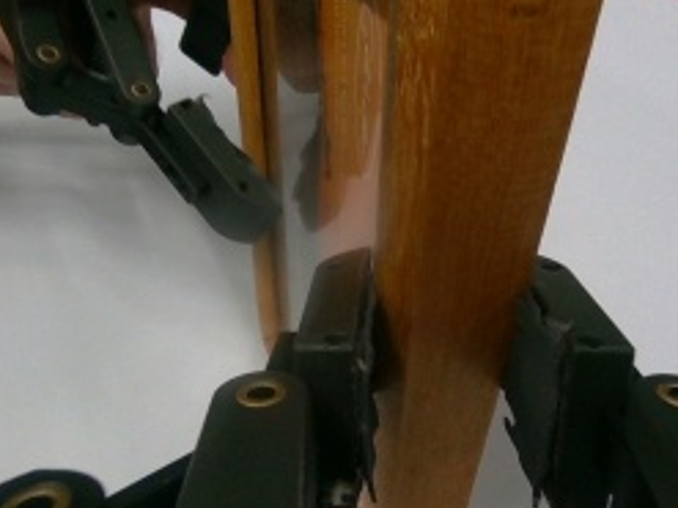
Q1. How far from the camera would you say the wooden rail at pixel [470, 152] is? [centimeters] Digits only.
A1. 7.1

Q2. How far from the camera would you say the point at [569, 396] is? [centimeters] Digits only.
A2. 7.3

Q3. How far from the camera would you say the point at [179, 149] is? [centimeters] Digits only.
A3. 16.5

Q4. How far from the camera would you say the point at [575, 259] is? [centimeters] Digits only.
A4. 26.4

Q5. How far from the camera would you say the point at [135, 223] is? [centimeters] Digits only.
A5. 29.2

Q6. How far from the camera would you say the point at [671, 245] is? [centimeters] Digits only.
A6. 26.7

